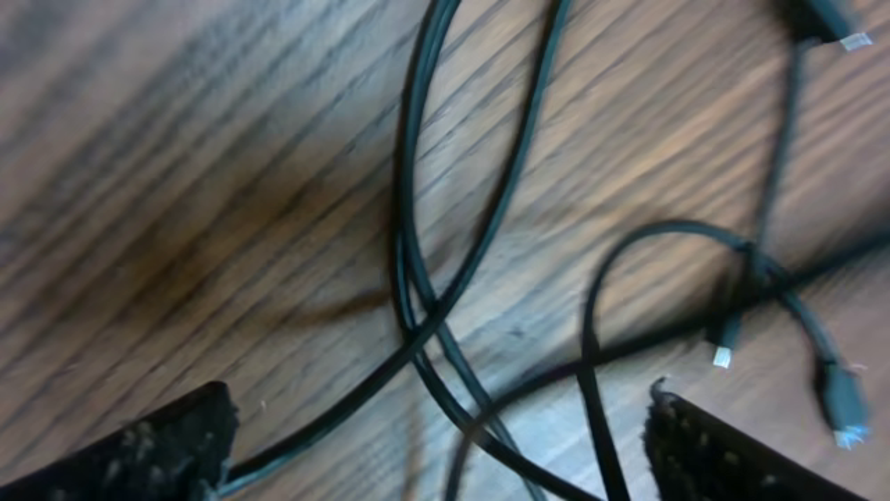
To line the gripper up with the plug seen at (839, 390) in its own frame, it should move 16.7 centimeters to the right and 6.4 centimeters down.
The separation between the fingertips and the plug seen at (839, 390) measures 19.4 centimeters.
